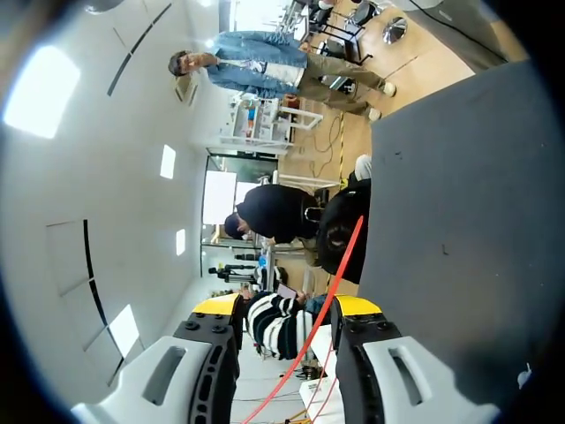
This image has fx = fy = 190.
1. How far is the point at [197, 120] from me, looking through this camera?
371.5 cm.
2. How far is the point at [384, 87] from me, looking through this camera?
113.3 cm.
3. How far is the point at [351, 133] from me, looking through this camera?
178.0 cm.
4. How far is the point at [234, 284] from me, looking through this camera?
484.0 cm.
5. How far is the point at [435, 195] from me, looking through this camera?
21.7 cm.
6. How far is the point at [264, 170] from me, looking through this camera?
574.6 cm.
